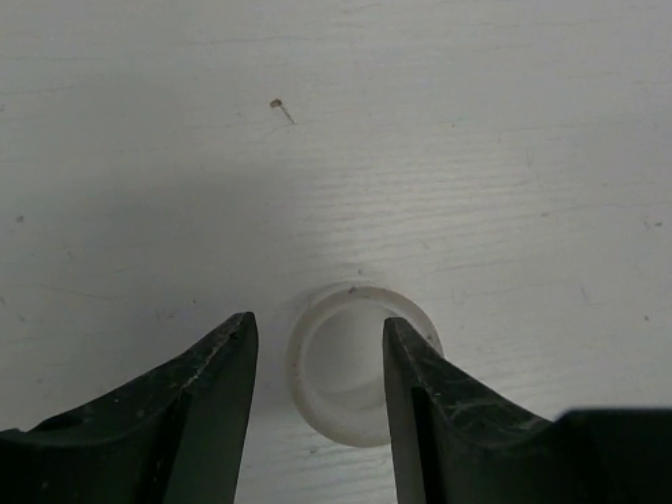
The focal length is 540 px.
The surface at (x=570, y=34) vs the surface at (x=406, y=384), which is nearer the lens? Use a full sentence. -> The surface at (x=570, y=34) and the surface at (x=406, y=384) differ in depth, and the closer of them is the surface at (x=406, y=384).
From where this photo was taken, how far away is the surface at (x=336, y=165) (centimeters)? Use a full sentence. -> Seen from the camera, the surface at (x=336, y=165) lies at a depth of 17.5cm.
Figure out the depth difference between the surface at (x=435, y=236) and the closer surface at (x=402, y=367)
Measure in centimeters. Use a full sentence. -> How much farther the surface at (x=435, y=236) is than the surface at (x=402, y=367) from the camera: 6.1cm.
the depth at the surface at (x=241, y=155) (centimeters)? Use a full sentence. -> The distance between the lens and the surface at (x=241, y=155) is 17.2cm.
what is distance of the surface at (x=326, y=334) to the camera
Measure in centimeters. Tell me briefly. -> The surface at (x=326, y=334) sits 17.8cm from the camera.
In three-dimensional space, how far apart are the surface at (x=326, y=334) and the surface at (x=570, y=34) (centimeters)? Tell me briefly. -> The surface at (x=326, y=334) and the surface at (x=570, y=34) are 13.1cm apart.
